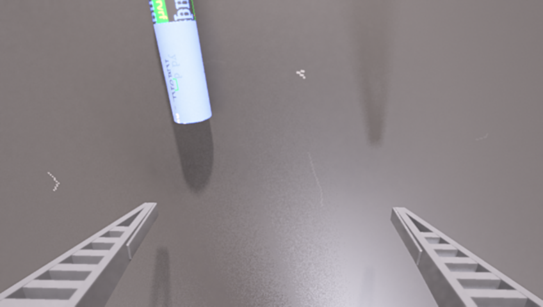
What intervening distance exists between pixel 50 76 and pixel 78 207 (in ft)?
0.20

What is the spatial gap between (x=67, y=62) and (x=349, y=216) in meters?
0.14

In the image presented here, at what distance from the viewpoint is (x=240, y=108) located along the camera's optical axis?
0.13 m

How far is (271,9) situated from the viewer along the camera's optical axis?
0.387ft

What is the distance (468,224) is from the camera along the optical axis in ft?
0.52

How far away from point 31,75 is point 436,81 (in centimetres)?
16.1

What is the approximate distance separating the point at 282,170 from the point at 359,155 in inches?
1.37

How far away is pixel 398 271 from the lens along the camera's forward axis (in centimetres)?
16.7

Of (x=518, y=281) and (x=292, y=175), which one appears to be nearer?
(x=292, y=175)

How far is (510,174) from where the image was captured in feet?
0.48

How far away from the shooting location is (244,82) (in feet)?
0.42

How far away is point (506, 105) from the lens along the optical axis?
135 millimetres

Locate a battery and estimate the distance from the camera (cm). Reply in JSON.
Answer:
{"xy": [181, 59], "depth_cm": 11.0}

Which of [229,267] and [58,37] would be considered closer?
[58,37]

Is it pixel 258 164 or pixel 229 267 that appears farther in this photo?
pixel 229 267

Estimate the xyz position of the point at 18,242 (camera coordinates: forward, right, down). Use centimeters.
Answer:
(15.2, -12.1, 4.2)

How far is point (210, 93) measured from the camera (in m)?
0.13

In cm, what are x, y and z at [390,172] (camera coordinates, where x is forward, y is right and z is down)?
(14.5, 5.4, 0.9)
